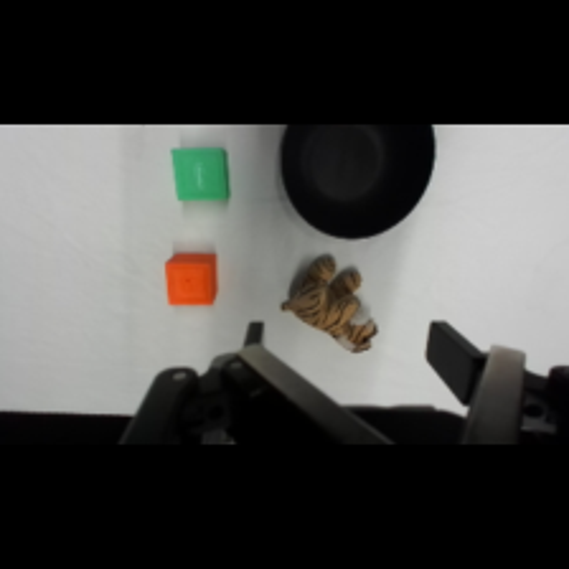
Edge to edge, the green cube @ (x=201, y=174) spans 5.6 cm.
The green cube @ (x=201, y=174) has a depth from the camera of 34.4 cm.
